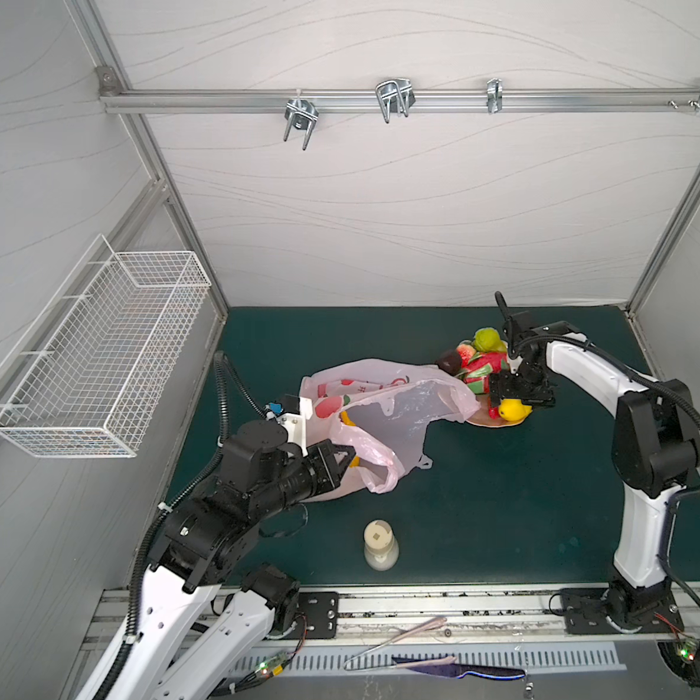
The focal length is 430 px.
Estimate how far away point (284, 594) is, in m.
0.65
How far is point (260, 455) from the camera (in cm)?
48.1
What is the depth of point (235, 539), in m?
0.45
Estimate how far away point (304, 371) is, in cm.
103.9
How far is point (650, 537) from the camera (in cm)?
59.9
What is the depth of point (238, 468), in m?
0.48
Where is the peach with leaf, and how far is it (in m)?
(465, 351), 1.023 m
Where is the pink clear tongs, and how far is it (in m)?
(418, 628), 0.734 m
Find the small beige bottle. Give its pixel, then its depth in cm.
(382, 550), 73.7 cm
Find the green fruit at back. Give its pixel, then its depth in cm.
(486, 340), 103.2 cm
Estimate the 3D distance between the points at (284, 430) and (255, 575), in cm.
30.5
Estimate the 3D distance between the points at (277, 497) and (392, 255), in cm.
73.6
